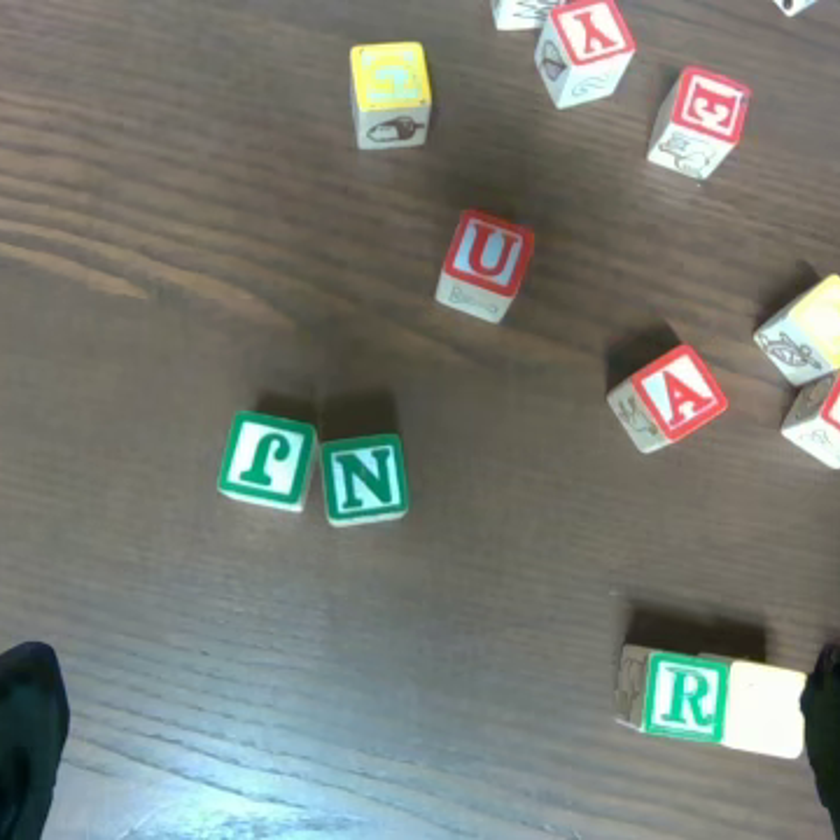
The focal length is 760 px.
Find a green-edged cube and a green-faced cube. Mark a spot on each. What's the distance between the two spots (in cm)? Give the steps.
Green-edged cube: at (673, 687), depth ≈ 27.0 cm
Green-faced cube: at (269, 446), depth ≈ 27.3 cm
Offset in the image plane ≈ 16.8 cm
Depth offset = 27.3 - 27.0 = 0.3 cm
Straight-line distance = sqrt(offset in the image plane^2 + depth offset^2) = sqrt(16.8^2 + 0.3^2) = 16.8 cm
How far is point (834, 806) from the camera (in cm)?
8.6
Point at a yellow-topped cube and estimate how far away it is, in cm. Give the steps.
Pixel: (388, 82)
Opposite edges: (352, 97), (429, 94)
Size in the image = sqrt((429 - 352)^2 + (97 - 94)^2) = 77 px
Physical size ≈ 3.1 cm
Distance = focal length * physical size / size in the image = 760 * 3.1 / 77 = 30.6 cm
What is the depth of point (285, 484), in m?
0.271
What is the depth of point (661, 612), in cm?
30.4
